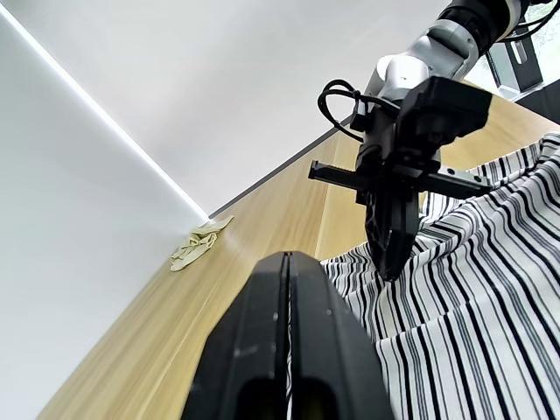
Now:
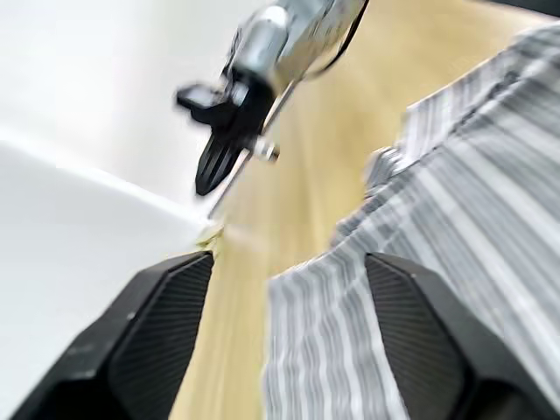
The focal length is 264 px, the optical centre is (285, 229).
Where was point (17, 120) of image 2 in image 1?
[89, 64]
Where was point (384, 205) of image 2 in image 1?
moved
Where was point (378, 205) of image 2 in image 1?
moved
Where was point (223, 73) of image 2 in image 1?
moved
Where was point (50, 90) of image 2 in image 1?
[129, 51]
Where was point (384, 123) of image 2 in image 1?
hidden
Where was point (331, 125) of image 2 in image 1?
hidden
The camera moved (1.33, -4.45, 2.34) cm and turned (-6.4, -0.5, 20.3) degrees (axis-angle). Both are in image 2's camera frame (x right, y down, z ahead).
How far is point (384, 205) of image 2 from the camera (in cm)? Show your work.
Match in image 1: it moved, so can't triangulate
Estimated depth ~ 27.6 cm
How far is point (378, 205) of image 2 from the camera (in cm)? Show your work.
Match in image 1: it moved, so can't triangulate
Estimated depth ~ 28.2 cm
